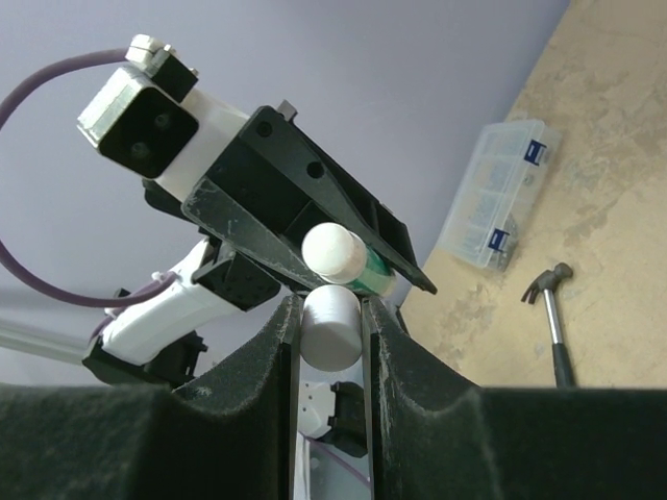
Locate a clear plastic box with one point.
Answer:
[498, 194]

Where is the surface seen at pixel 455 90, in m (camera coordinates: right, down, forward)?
(0.201, -0.262, 0.742)

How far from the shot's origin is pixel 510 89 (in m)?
0.748

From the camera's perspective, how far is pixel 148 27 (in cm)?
66.4

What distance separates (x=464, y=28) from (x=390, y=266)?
2.101ft

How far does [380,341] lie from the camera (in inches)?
4.42

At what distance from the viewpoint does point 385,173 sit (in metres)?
0.794

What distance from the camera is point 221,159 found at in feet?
0.768

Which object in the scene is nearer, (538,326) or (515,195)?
(538,326)

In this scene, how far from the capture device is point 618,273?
0.432 metres

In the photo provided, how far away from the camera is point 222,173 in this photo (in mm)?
235

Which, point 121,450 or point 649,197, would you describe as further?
point 649,197

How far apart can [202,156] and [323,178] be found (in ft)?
0.240

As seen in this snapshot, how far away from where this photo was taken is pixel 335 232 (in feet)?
0.489

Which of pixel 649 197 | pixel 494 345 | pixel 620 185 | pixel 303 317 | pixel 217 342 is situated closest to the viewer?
pixel 303 317

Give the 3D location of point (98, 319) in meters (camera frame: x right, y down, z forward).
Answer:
(-0.454, 0.134, 0.871)

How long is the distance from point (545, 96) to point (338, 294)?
2.048ft

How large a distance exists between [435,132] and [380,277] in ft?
2.075
